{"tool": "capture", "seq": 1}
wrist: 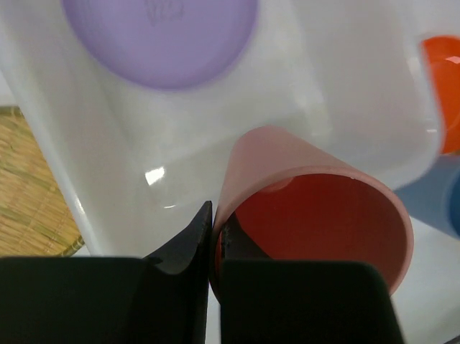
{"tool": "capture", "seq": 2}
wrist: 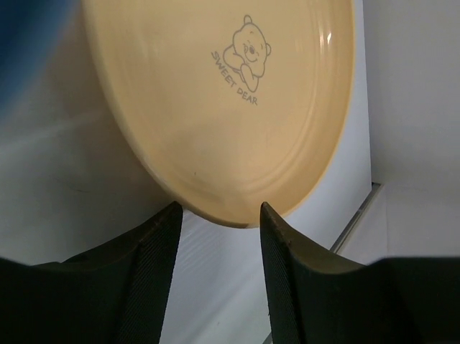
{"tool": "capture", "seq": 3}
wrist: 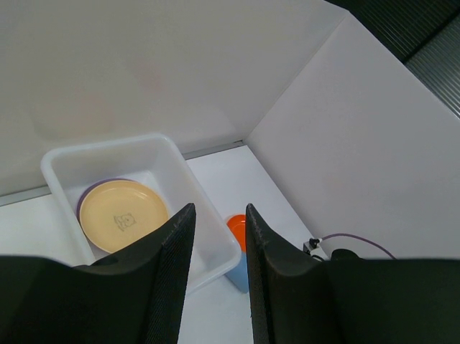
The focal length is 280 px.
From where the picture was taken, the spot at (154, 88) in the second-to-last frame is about 122 mm away.
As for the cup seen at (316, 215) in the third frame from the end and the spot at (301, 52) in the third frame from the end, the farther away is the spot at (301, 52) in the third frame from the end.
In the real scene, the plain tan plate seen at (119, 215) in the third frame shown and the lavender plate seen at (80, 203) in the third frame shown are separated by 89 mm, point to point.
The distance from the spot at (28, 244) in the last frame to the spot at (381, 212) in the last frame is 902 mm.
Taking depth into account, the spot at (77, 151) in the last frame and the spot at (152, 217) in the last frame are 232 mm apart.
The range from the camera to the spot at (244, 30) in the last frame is 600 mm.
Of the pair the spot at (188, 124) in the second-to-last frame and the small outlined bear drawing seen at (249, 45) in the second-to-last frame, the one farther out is the small outlined bear drawing seen at (249, 45) in the second-to-last frame.
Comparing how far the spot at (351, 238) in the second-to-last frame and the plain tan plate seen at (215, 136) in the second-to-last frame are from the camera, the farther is the spot at (351, 238) in the second-to-last frame.
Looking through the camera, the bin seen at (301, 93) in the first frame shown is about 348 mm away.
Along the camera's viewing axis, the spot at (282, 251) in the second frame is 84 mm out.
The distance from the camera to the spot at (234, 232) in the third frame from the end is 101 mm.
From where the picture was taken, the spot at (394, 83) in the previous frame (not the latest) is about 323 mm away.
